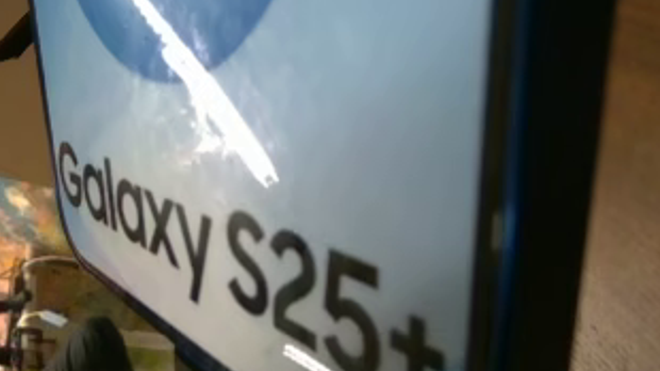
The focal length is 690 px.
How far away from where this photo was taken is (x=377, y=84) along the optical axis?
0.137ft

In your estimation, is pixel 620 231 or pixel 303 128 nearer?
pixel 303 128

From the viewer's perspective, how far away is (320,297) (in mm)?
49

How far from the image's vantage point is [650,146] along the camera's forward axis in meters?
0.320

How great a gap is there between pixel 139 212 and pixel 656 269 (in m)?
0.279

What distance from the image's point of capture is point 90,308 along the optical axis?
7.025 feet

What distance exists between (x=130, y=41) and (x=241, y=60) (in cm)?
1.9

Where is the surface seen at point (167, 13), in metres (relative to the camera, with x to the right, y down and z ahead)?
(-0.014, -0.015, 0.060)

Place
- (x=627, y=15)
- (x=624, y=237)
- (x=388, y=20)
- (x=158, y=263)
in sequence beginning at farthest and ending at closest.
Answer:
(x=627, y=15), (x=624, y=237), (x=158, y=263), (x=388, y=20)

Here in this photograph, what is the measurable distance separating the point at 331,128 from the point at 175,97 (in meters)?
0.021

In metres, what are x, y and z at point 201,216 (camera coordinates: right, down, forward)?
(-0.012, 0.003, 0.061)

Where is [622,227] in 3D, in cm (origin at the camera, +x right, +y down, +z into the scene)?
(12.5, 1.9, 32.2)

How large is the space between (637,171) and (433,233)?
1.012 feet

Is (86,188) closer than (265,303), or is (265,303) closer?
(265,303)

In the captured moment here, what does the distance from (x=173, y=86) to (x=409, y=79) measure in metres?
0.028

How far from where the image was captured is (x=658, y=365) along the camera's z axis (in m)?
0.293

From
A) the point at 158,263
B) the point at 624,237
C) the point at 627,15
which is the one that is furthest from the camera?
the point at 627,15

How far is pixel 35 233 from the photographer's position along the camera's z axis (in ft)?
7.733

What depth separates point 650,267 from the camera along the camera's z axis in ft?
1.006

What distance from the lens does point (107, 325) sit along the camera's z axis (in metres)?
1.791

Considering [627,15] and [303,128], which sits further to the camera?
[627,15]

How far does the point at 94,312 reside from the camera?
2.135 m

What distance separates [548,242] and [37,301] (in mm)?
2245
